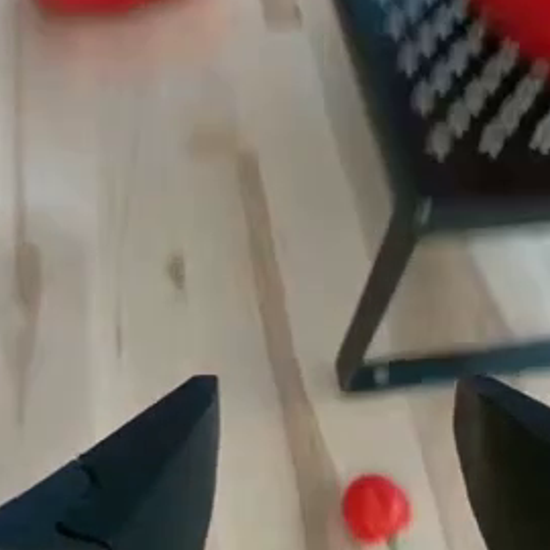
1.7 inches: is the smooth red ball-shaped fruit at pixel (375, 502) wider than that? Write 1 for yes and 0 for no. 0
